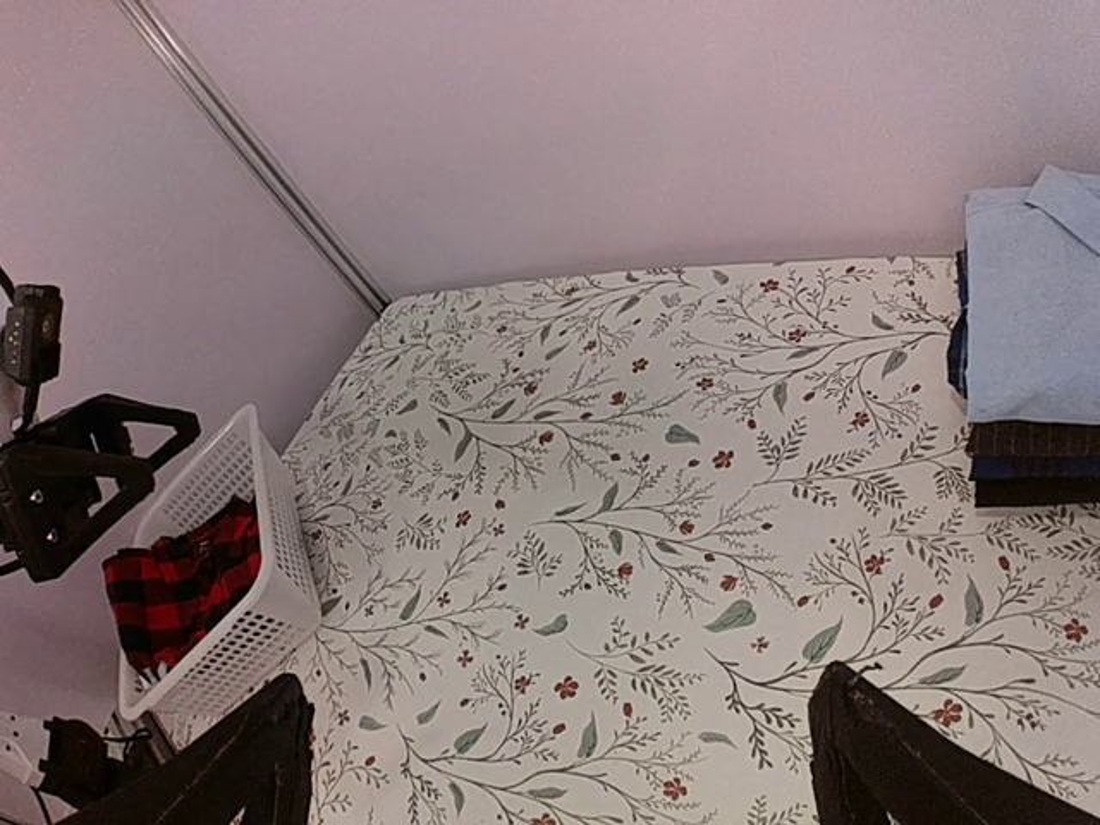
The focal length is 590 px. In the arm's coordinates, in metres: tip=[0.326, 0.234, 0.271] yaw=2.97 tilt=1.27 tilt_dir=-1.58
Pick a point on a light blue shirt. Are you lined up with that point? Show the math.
Light blue shirt: pixel (1033, 239)
Where the gripper would land if lowered vertically: (778, 801)
Error right in the image ≈ 0.263 m
Error up in the image ≈ 0.235 m
Image right, in the arm's axes = (cos(yaw), sin(yaw)) = (cos(2.97), sin(2.97)) = (-0.985, 0.171)
Image up, in the arm's axes = (-sin(yaw), cos(yaw)) = (-0.171, -0.985)
Move = error right * image right + error up * image up = 0.263 * (-0.985, 0.171) + 0.235 * (-0.171, -0.985) = (-0.299, -0.187) m
Goal = tip + move = (0.326, 0.234) + (-0.299, -0.187) = (0.027, 0.047) m
Distance to move = sqrt((-0.299)^2 + (-0.187)^2) = 0.353 m
Lined up (within 0.02 m)? 0.353 >= 0.02, so no
